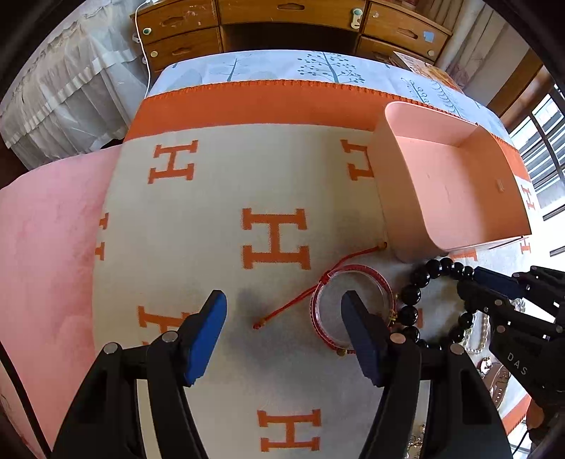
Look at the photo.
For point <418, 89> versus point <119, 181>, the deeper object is point <418, 89>.
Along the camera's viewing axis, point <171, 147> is 17.2 cm out.
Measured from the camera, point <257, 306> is 13.9 cm away.
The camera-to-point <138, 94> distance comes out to 65.2 cm.
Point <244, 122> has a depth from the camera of 17.9 cm.
